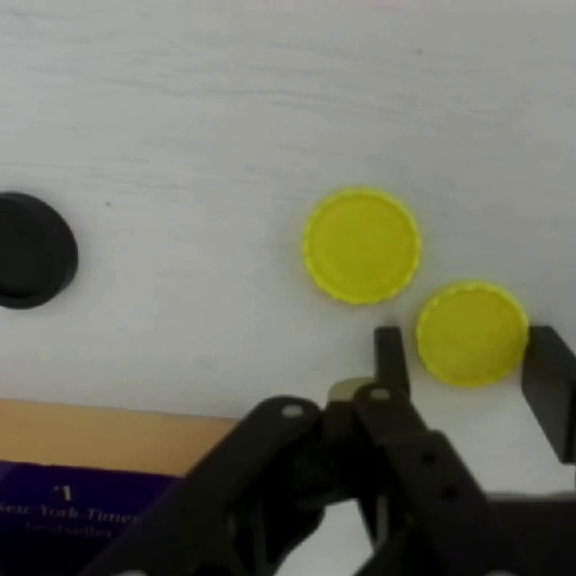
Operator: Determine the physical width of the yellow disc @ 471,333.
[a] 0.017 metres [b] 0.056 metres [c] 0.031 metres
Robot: c
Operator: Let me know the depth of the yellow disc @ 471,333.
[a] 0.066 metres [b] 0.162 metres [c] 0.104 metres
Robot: b
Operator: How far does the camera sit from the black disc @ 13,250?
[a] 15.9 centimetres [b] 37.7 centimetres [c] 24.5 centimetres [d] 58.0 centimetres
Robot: a
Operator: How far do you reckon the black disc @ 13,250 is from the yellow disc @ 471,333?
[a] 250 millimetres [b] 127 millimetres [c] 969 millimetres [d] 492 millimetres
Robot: b
